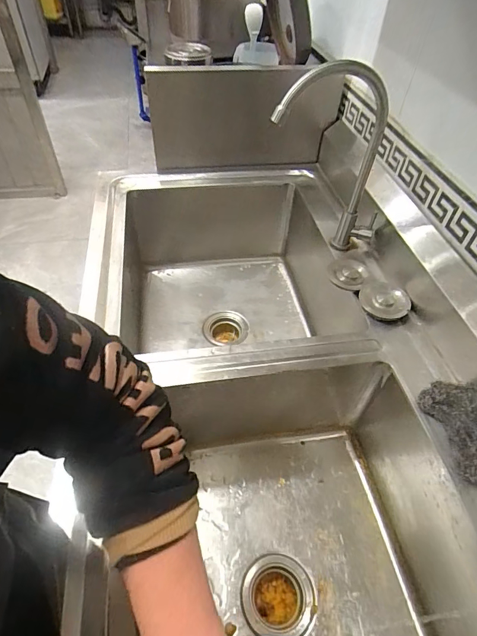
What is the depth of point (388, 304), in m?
0.653
